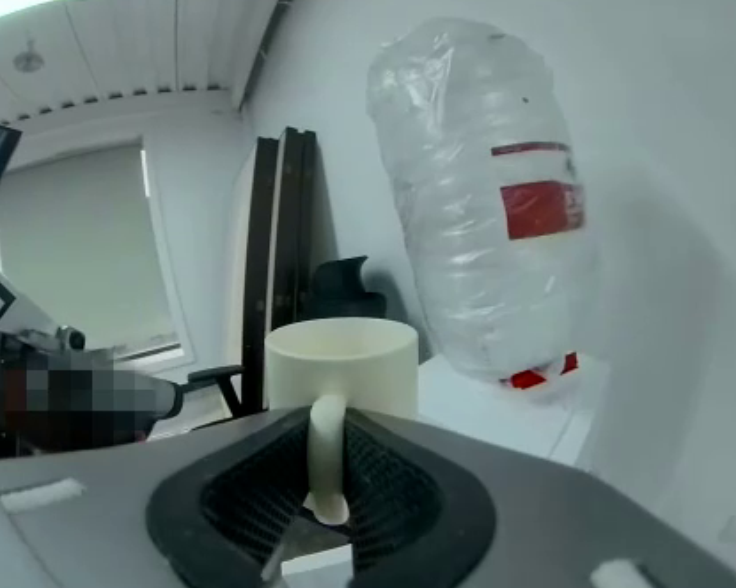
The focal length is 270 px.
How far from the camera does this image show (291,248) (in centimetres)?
124.5

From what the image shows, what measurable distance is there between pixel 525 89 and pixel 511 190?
11.7cm

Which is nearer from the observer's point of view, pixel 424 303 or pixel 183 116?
pixel 424 303

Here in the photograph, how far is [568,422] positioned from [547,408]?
3.1 cm

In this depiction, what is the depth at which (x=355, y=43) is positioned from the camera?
896mm

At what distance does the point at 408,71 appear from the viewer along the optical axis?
0.265 metres

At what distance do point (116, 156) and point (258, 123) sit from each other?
1412mm

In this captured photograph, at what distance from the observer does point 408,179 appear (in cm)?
33.6

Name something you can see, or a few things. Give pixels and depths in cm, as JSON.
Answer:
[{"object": "cup", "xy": [343, 362], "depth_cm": 10.8}]

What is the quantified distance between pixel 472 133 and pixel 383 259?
839 millimetres

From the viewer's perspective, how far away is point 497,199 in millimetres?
257

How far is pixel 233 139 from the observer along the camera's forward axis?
6.919 ft

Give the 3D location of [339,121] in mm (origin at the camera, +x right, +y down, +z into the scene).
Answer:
(-117, -807, 1110)

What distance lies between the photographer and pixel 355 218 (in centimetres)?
117.8

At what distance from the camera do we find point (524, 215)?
25.2cm

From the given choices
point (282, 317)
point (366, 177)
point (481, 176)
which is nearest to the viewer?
point (481, 176)

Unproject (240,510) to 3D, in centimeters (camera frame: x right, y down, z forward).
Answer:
(-3.5, 6.3, 6.0)

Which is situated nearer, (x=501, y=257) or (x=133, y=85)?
(x=501, y=257)
